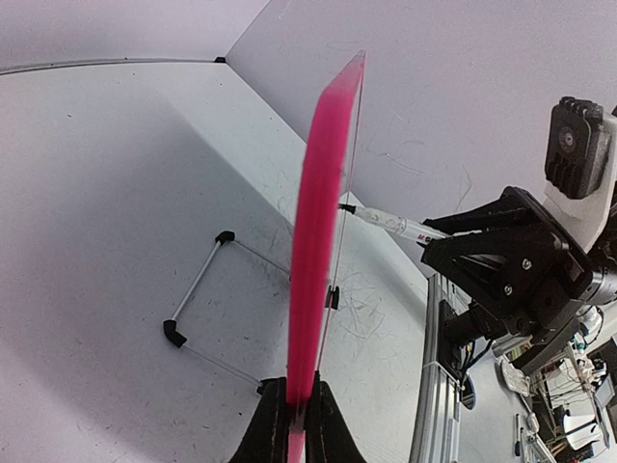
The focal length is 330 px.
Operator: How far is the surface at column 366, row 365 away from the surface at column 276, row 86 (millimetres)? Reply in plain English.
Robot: distance from the surface at column 366, row 365 to the surface at column 276, row 86 is roughly 624 mm
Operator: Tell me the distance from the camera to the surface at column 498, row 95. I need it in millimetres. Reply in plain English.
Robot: The depth of the surface at column 498, row 95 is 564 mm.
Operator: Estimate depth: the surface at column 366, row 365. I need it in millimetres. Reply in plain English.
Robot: The image puts the surface at column 366, row 365 at a depth of 413 mm.
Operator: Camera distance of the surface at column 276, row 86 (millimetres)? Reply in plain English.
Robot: In camera coordinates, the surface at column 276, row 86 has a depth of 729 mm.
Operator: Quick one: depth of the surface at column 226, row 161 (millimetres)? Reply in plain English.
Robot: Relative to the camera, the surface at column 226, row 161 sits at a depth of 476 mm.
